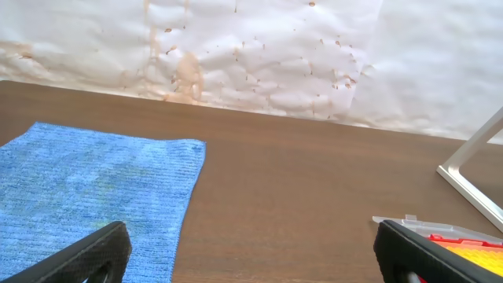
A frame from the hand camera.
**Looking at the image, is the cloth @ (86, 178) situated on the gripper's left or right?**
Easy: left.

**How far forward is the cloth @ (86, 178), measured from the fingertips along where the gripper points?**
202 mm.

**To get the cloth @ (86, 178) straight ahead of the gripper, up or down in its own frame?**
The gripper should go down.

